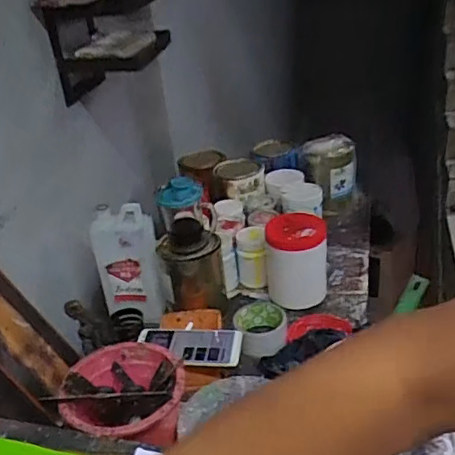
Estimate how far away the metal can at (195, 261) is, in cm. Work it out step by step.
Edge pixels: (185, 211), (194, 309)
Physical size ≈ 17.0 cm
Apparent size = √((194 − 185)² + (309 − 211)²) = 98 px
Focal length ≈ 550 px
Distance from the camera = focal length × physical size / apparent size = 550 × 17.0 / 98 = 95.4 cm
